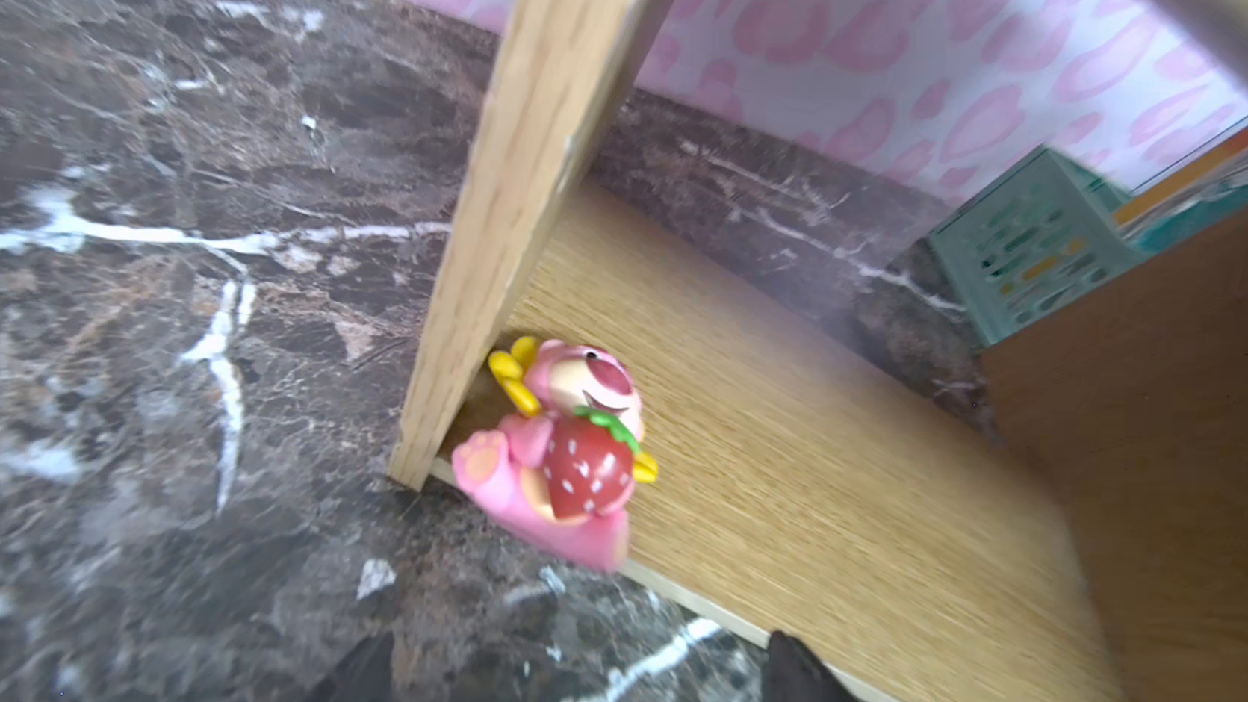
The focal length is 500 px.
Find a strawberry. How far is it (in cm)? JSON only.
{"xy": [556, 452], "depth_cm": 11.3}
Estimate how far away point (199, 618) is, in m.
0.122
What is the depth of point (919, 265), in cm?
38.9
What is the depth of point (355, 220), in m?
0.196
